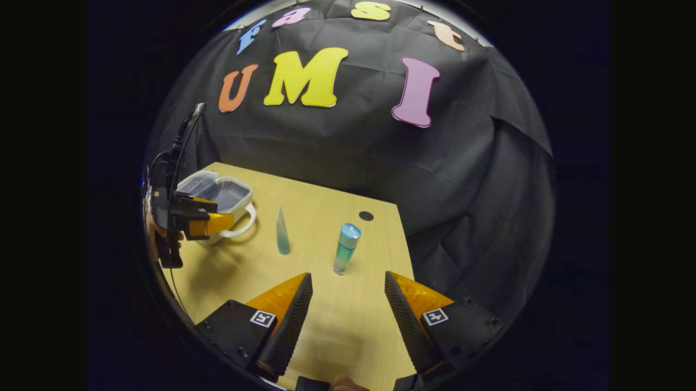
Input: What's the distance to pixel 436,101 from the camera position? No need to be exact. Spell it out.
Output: forty-eight centimetres
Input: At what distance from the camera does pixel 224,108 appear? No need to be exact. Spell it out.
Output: sixty-one centimetres
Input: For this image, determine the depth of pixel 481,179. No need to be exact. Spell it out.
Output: sixty-four centimetres
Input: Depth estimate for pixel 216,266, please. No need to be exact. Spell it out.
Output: twenty-eight centimetres
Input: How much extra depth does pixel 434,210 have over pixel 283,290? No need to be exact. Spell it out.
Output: sixty-five centimetres
